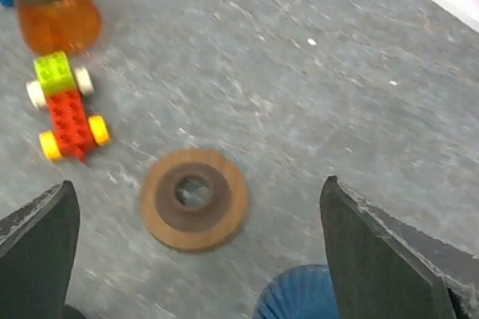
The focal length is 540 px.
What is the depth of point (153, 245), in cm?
48.1
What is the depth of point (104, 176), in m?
0.516
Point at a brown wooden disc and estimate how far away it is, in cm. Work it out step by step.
Pixel: (190, 224)
Edge pixels: (140, 200), (248, 200)
Size in the image = 248 - 140 = 108 px
True size ≈ 9.9 cm
Distance = focal length * true size / size in the image = 540 * 9.9 / 108 = 49.5 cm
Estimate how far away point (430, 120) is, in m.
0.537
